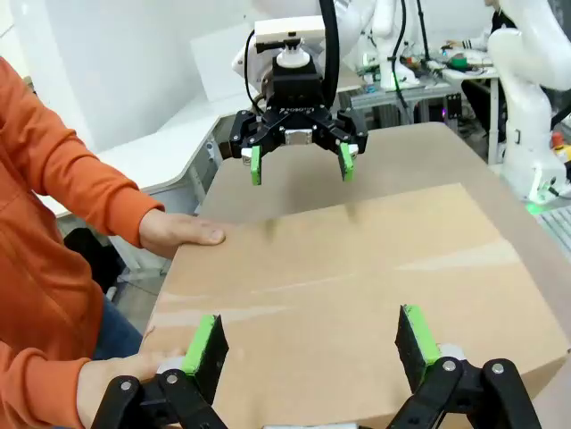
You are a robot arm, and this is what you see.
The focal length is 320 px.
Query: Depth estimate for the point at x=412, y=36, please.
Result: It's 211.2 centimeters away.
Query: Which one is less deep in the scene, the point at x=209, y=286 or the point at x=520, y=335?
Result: The point at x=520, y=335 sits closer.
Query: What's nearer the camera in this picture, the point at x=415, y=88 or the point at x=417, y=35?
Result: Looks like the point at x=415, y=88.
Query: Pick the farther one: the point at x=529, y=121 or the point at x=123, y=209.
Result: The point at x=529, y=121.
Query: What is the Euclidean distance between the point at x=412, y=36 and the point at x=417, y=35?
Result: Best guess: 4.8 centimeters.
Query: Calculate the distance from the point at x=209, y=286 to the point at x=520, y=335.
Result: It's about 27.5 centimeters.
